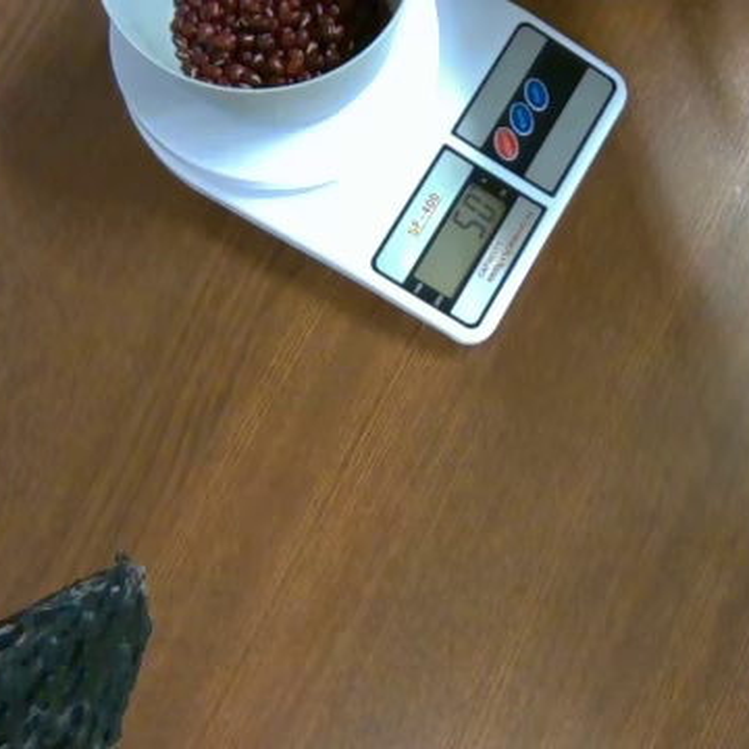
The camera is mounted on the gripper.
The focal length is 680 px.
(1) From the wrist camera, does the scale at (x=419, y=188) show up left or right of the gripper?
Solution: Should be left.
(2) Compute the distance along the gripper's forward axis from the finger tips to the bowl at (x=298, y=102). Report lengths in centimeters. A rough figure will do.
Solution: That'd be 21 centimeters.
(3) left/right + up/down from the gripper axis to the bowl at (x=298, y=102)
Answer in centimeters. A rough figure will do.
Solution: It's 7 centimeters left and 5 centimeters up in the gripper's frame.
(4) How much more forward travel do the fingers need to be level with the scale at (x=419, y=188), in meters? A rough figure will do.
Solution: Around 0.24 meters forward.
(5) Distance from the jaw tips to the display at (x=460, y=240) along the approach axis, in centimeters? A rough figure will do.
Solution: It's 23 centimeters.
